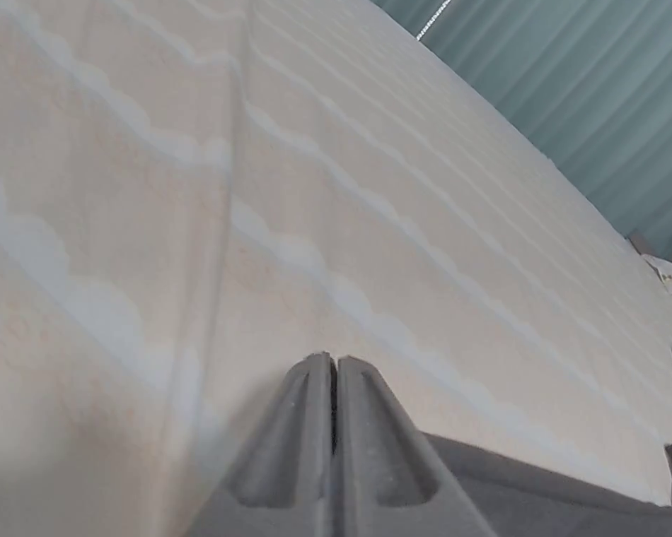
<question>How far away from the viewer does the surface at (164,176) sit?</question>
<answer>5 inches</answer>
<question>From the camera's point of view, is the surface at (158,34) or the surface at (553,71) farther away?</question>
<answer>The surface at (553,71)</answer>
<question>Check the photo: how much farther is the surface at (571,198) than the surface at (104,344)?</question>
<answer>26 inches</answer>
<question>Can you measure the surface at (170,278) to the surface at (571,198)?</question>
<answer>35 inches</answer>
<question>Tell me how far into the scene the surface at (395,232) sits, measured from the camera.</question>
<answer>8 inches</answer>
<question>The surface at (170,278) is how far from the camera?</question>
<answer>4 inches</answer>
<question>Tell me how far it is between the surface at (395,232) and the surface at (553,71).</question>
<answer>55 inches</answer>
